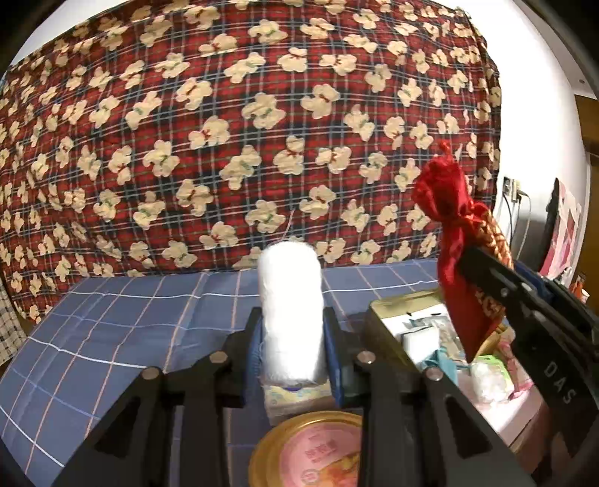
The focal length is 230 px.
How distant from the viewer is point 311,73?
33.2 centimetres

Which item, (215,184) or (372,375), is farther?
(215,184)

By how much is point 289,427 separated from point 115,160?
0.51 m

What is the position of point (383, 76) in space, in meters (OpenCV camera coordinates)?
(0.195, -0.387, 0.352)

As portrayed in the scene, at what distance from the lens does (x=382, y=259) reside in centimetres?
55.9

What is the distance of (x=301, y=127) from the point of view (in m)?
0.38

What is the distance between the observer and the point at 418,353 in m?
0.21

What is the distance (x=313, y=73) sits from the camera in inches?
13.08

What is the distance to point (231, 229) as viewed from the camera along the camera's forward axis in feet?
1.45

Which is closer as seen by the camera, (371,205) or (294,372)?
(294,372)

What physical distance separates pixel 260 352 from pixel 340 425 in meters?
0.11

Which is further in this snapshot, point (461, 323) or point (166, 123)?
point (166, 123)

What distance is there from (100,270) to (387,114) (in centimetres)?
79.2

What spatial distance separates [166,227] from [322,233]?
13.12 inches

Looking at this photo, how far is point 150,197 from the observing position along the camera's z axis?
37.6cm

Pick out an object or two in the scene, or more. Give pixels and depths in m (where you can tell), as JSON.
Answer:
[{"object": "white rolled cloth", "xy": [290, 310], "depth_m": 0.106}, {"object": "pink label", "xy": [310, 450], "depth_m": 0.124}, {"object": "open gold tin box", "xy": [389, 318]}, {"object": "tissue pack", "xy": [296, 397], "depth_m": 0.174}]

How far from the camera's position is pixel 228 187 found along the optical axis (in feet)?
1.32

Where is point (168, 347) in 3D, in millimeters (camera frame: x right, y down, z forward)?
(-177, 130, 273)
